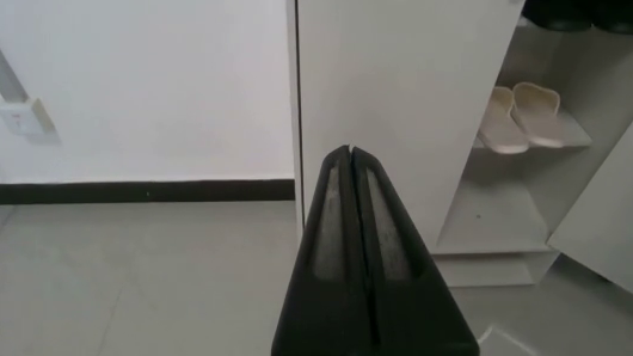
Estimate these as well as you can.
What's the as-the-crow-flies distance from the surface at (202,186) to the closed door @ (403,65)? Answer in centimetres. Leave out the unit.
68.1
Need to know the nearer one: the closed door @ (403,65) or the surface at (17,61).
closed door @ (403,65)
Kindly provide the distance between the surface at (355,47) and the surface at (432,140). Answer in centimetres. Leave out the unit.
19.4
How far is the surface at (501,282) from me, looking through this camera? Answer in centimetres. Leave out the unit.
87.8
I need to know: is the surface at (355,47) over 27 cm from the camera?
yes
Estimate the distance between the camera and the surface at (32,68). Answer in centimetres. Leave out the unit.
78.9
Need depth of the surface at (432,140) from the camera. Answer in centimetres. Leave out the unit.
57.0
